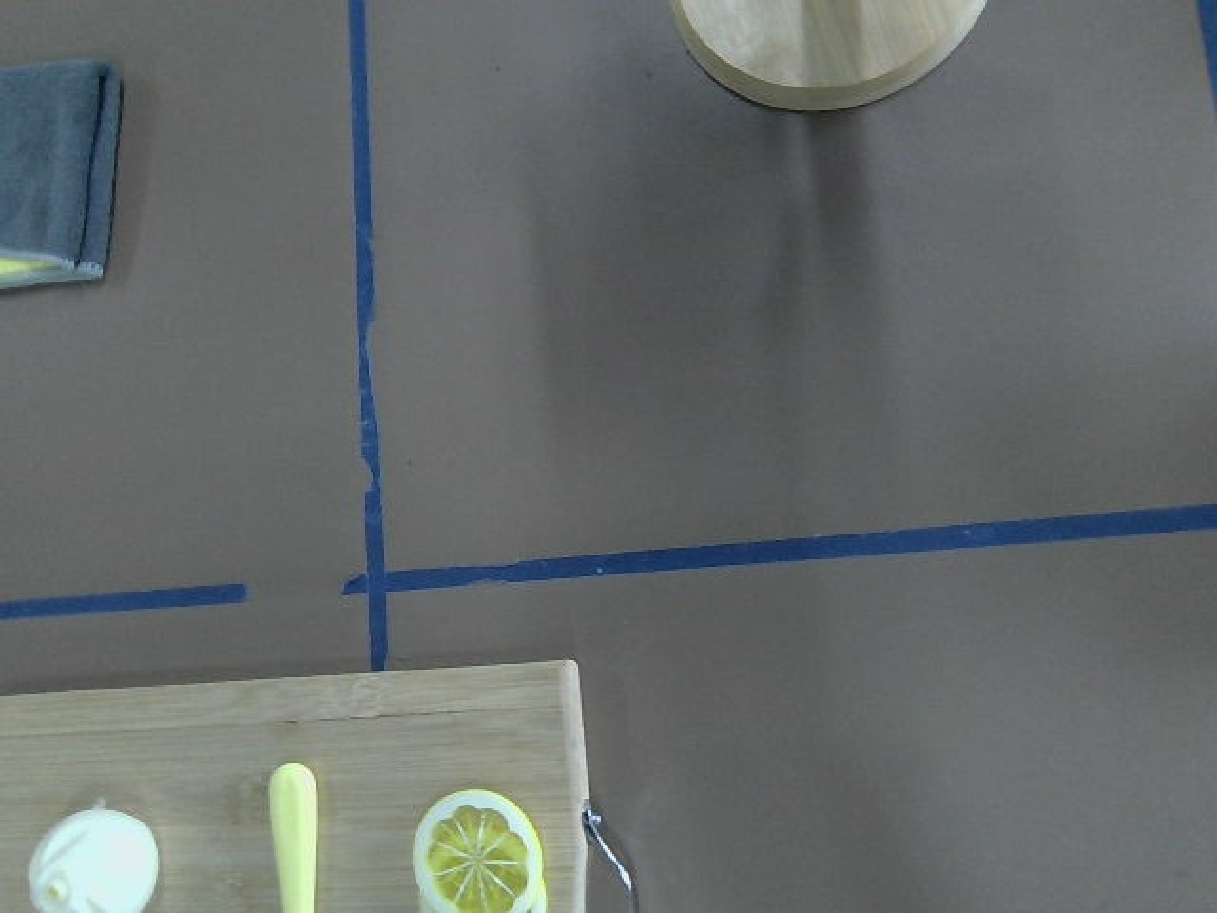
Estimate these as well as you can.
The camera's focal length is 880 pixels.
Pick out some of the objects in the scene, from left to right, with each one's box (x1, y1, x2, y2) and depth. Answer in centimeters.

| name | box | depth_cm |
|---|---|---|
| wooden cutting board | [0, 662, 588, 913] | 42.8 |
| blue folded cloth | [0, 61, 122, 287] | 49.0 |
| white round object | [29, 808, 160, 913] | 40.6 |
| yellow plastic handle | [268, 763, 318, 913] | 40.5 |
| lemon slice | [413, 789, 544, 913] | 38.4 |
| metal wire hook | [580, 801, 639, 913] | 38.6 |
| round wooden board | [671, 0, 985, 110] | 40.8 |

